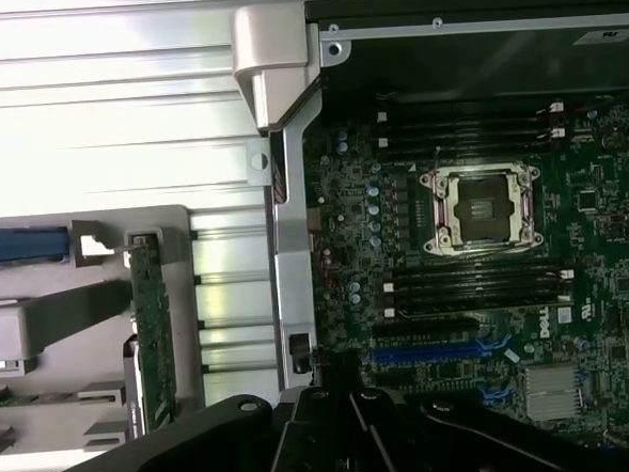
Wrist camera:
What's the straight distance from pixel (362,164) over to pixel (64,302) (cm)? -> 24.1 centimetres.
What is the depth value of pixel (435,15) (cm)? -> 20.2 centimetres.
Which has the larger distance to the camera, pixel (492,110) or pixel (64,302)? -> Pixel (492,110).
